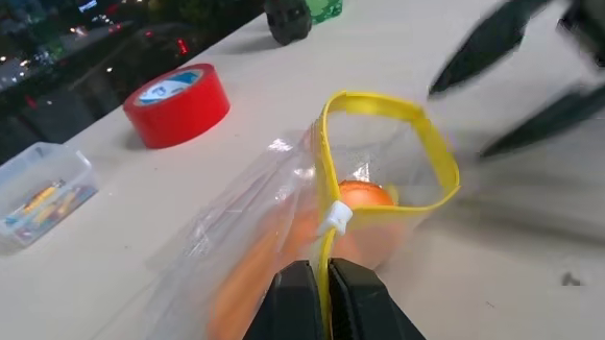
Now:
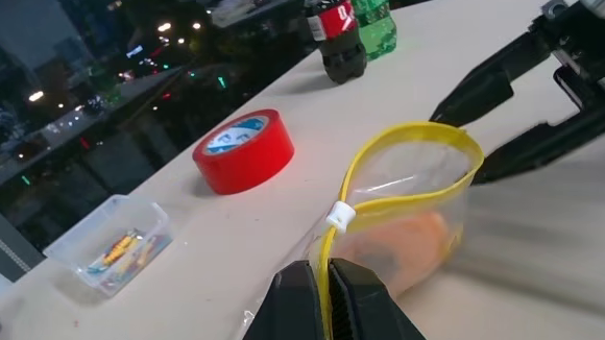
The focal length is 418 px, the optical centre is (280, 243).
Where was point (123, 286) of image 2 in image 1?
[41, 235]
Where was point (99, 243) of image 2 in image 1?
[19, 193]
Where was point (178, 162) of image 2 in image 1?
[114, 115]
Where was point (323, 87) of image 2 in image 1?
[268, 47]
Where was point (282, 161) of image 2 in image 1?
[216, 116]
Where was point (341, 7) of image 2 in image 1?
out of view
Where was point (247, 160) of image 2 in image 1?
[179, 112]
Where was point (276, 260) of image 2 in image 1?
[195, 209]
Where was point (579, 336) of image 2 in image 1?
[455, 275]
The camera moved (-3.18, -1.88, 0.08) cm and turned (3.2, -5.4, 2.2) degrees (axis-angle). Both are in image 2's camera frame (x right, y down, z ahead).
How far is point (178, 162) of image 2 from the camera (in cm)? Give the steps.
In image 1: (114, 115)
Lens distortion: small
Corrected for the turn = (114, 115) rotated by (-3.2, 5.4, -2.2) degrees = (156, 149)
Parallax in x = 156 − 178 = -22 px
Pixels from centre = 156 − 280 = -124 px
Depth = (focal length × move right − pixels from centre × move ahead) ÷ parallax = (418 × (-3.18) − (-124) × 0.08) ÷ (-22) = (-1329.24 − (-9.92)) ÷ (-22) = -1319.32 ÷ (-22) = 60.0 cm
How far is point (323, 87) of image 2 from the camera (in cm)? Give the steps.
In image 1: (268, 47)
Lens distortion: small
Corrected for the turn = (268, 47) rotated by (-3.2, 5.4, -2.2) degrees = (300, 74)
Parallax in x = 300 − 323 = -23 px
Pixels from centre = 300 − 280 = 20 px
Depth = (focal length × move right − pixels from centre × move ahead) ÷ parallax = (418 × (-3.18) − 20 × 0.08) ÷ (-23) = (-1329.24 − 1.6) ÷ (-23) = -1330.84 ÷ (-23) = 57.9 cm
